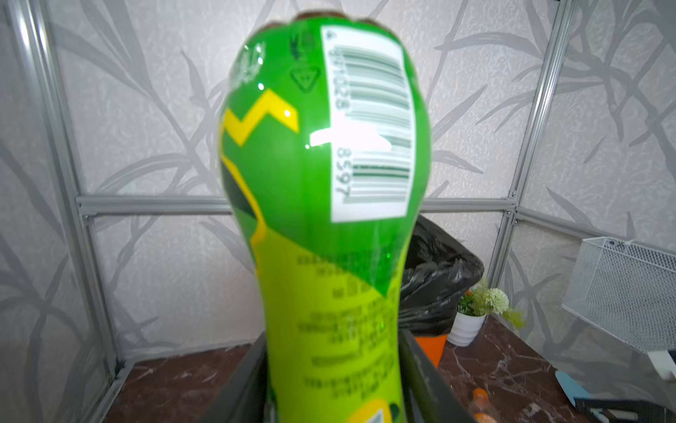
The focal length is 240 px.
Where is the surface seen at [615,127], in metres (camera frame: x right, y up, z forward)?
(0.682, 0.190, 0.577)

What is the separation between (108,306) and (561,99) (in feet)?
4.271

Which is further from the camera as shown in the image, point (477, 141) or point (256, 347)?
point (477, 141)

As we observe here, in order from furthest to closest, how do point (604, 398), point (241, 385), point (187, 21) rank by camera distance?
point (604, 398) > point (187, 21) > point (241, 385)

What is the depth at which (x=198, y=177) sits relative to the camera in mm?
549

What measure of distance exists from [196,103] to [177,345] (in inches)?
23.38

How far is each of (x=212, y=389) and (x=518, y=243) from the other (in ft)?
3.224

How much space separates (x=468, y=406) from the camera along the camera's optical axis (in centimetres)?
54.9

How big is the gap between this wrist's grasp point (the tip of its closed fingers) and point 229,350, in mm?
695

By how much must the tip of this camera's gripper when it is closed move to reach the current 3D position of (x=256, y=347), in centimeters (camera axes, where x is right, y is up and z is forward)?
(-2.7, 0.7, -1.2)

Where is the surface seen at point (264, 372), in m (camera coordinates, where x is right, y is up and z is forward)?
(-0.024, -0.050, 0.079)

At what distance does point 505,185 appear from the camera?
2.623 ft

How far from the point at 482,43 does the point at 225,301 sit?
961mm

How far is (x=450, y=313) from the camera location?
373 mm

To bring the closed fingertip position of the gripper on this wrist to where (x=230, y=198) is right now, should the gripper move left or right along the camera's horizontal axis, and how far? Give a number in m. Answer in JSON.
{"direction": "left", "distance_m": 0.030}

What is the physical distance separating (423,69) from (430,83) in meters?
0.038

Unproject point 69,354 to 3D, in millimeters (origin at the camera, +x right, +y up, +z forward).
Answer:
(-557, -281, 494)

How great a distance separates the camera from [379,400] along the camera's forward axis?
0.072 m

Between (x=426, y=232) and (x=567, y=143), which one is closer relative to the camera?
(x=426, y=232)

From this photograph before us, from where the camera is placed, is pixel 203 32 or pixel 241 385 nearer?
pixel 241 385

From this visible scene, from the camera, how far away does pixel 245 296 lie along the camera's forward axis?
671mm

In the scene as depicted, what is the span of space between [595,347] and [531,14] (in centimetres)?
85.3

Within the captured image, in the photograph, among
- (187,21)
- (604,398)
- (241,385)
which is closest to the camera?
(241,385)

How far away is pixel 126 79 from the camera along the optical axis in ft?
1.523

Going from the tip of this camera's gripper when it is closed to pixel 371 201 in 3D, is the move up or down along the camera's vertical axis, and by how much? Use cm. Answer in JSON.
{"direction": "up", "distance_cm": 5.3}

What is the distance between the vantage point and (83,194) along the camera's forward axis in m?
0.491

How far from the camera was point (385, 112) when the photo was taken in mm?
60
